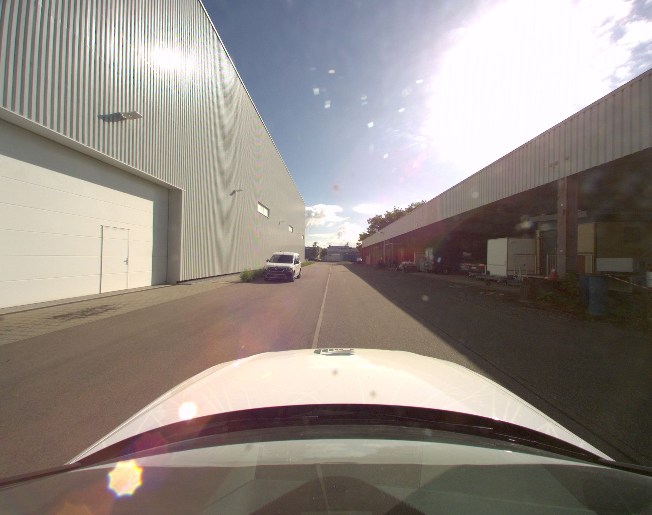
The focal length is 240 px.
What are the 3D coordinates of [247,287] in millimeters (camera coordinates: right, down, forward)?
(-3829, 1446, 11255)

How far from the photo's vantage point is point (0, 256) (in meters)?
5.73

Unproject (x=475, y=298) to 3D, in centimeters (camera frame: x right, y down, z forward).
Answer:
(500, 145, 844)

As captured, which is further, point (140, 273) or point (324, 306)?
point (140, 273)

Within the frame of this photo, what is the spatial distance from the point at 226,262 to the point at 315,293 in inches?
342

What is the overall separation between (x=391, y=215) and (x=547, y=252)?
6245 cm

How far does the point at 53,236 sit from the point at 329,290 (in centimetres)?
925

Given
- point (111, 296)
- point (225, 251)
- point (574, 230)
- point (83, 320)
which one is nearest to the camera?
point (83, 320)

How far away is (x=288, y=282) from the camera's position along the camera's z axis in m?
14.5

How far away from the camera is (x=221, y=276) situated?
1574 centimetres

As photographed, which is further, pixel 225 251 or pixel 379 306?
pixel 225 251

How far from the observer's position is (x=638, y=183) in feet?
38.1

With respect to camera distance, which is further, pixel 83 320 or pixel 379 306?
pixel 379 306

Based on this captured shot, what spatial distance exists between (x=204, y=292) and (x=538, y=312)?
1075 cm

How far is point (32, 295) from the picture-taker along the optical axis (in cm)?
636

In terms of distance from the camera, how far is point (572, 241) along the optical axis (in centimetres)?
938

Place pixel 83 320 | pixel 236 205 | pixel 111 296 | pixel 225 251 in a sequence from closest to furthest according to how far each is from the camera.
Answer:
pixel 83 320
pixel 111 296
pixel 225 251
pixel 236 205

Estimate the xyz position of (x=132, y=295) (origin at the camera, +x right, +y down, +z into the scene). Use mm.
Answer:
(-6687, 1320, 8255)

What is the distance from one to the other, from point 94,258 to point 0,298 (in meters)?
2.40

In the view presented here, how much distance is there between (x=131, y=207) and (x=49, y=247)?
318 cm

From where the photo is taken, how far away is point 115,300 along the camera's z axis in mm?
7285

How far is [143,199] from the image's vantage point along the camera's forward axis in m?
9.97

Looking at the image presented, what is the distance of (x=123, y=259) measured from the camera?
9096 millimetres
